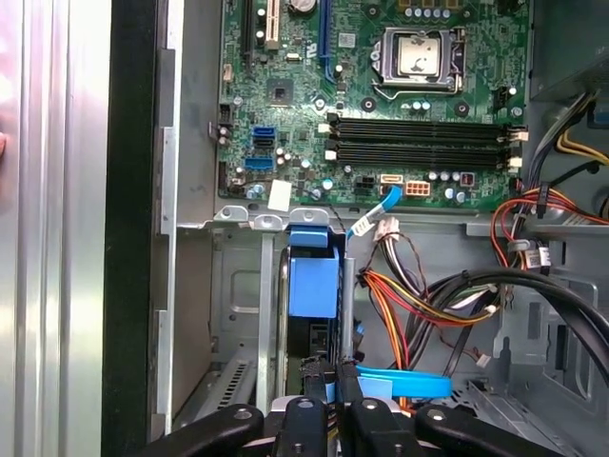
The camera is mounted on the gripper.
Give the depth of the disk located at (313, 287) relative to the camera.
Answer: 167 millimetres.
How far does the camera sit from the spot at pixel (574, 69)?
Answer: 259 millimetres.
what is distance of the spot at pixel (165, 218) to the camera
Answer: 157 millimetres.
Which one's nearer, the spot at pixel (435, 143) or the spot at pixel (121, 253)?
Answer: The spot at pixel (121, 253).
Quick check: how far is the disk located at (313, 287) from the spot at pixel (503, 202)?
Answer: 214 millimetres.
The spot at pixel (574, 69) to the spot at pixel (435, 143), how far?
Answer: 102 millimetres.
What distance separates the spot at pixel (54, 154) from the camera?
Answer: 328 millimetres.
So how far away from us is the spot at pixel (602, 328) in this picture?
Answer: 196 millimetres.
